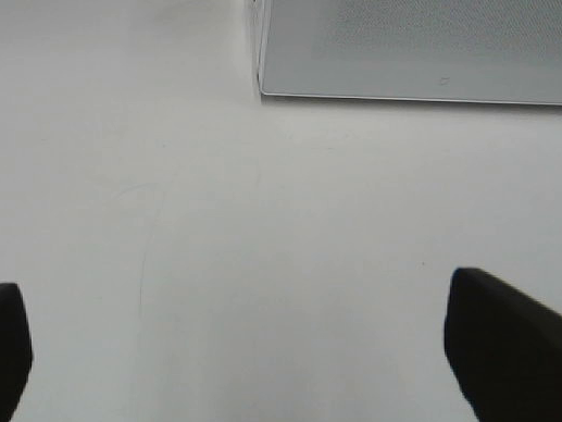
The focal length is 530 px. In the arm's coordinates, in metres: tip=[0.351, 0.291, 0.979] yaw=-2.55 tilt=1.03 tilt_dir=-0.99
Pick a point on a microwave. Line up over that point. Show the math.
Microwave: at (426, 27)
Going straight down, the gripper lands: below the image
Error right in the image ~ 0.174 m
Error up in the image ~ 0.361 m
Image right, in the arm's axes = (cos(yaw), sin(yaw)) = (cos(-2.55), sin(-2.55)) = (-0.830, -0.558)
Image up, in the arm's axes = (-sin(yaw), cos(yaw)) = (0.558, -0.830)
Move = error right * image right + error up * image up = 0.174 * (-0.830, -0.558) + 0.361 * (0.558, -0.830) = (0.057, -0.397) m
New position = tip + move = (0.351, 0.291) + (0.057, -0.397) = (0.408, -0.106) m
Length of the move = sqrt(0.057**2 + (-0.397)**2) = 0.401 m
Already lined up (within 0.02 m)? 0.401 >= 0.02, so no
